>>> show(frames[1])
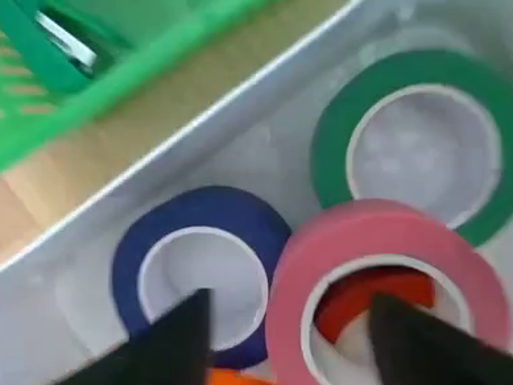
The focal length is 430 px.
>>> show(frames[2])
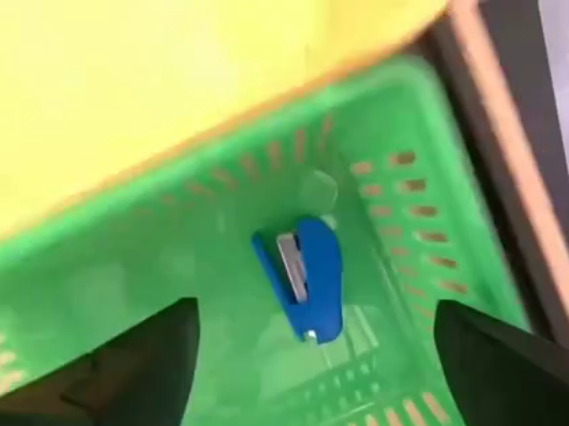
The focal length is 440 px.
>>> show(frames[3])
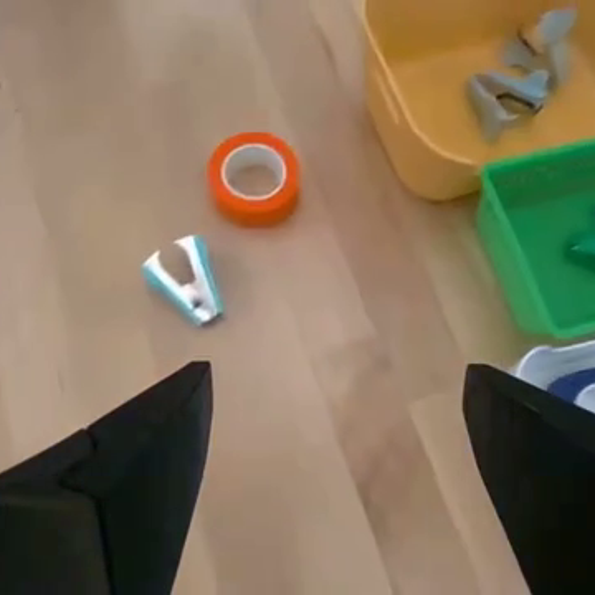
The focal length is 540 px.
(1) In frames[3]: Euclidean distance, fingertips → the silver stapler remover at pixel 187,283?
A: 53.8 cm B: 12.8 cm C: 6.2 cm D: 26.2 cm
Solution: D
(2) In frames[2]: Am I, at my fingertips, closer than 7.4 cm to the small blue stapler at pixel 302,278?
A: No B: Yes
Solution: B
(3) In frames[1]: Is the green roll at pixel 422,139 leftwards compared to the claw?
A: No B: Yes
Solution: A
